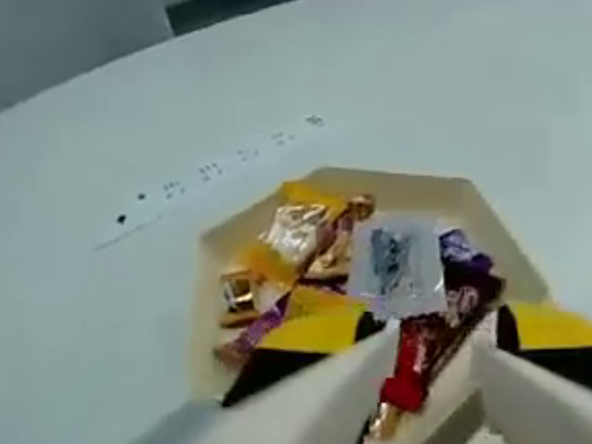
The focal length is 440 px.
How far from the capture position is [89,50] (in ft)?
2.873

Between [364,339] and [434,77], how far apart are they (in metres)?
0.464

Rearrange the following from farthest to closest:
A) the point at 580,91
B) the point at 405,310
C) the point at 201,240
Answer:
1. the point at 580,91
2. the point at 201,240
3. the point at 405,310

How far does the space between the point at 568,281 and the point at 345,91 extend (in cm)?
35.6

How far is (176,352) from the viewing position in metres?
0.268

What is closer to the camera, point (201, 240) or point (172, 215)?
point (201, 240)

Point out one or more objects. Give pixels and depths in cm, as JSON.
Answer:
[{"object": "red-wrapped snack", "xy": [415, 368], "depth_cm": 20.3}]

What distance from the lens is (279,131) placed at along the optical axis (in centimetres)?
46.0

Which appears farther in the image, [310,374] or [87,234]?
[87,234]

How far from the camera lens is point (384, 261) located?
0.246m

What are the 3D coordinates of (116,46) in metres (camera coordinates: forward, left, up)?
(0.887, 0.436, 0.359)

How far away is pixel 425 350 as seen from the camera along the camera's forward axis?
20.9cm

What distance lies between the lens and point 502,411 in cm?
8.4

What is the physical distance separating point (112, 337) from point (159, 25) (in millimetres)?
813

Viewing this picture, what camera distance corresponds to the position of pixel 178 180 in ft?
1.388

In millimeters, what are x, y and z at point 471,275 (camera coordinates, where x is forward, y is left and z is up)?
(235, -98, -34)

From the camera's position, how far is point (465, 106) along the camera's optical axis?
425 millimetres

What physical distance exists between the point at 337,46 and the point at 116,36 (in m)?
0.558
